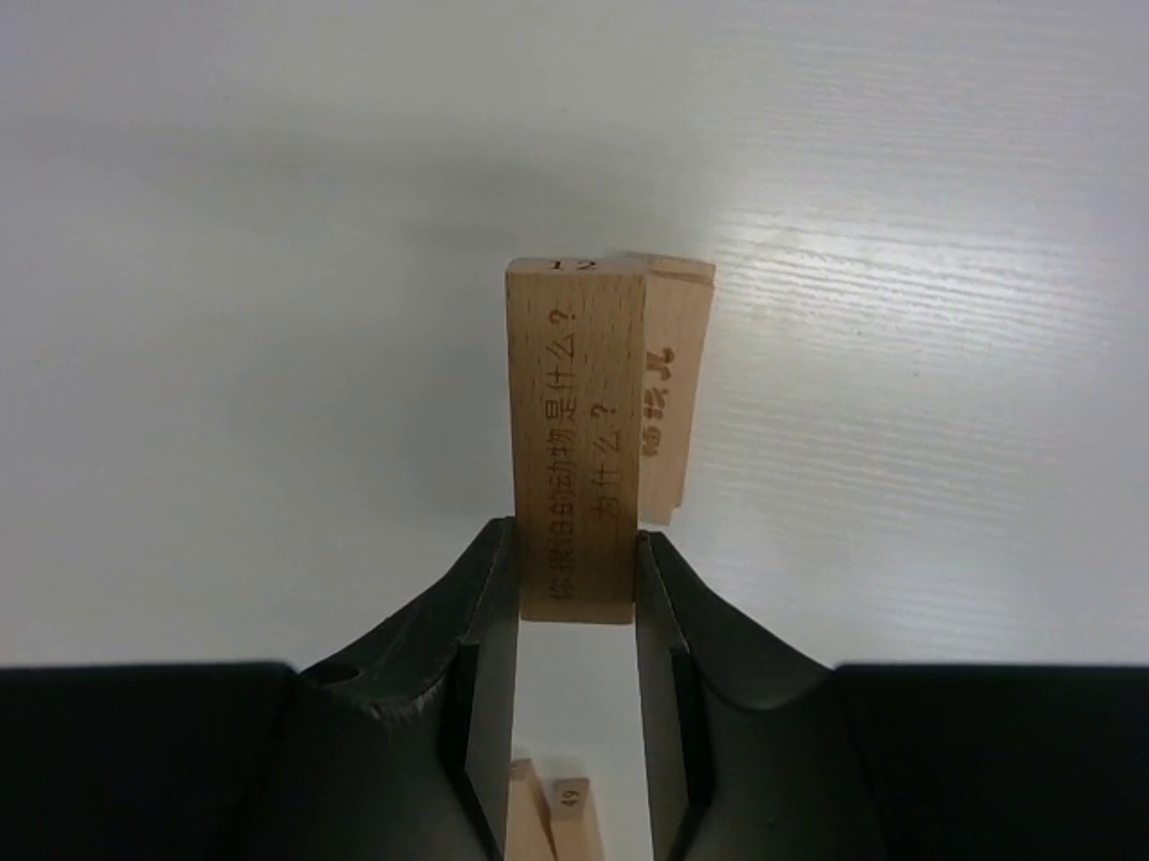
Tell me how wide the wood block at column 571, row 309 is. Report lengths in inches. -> approximately 0.9 in
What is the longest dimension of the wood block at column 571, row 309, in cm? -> approximately 7.4 cm
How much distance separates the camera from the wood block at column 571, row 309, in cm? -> approximately 12.4 cm
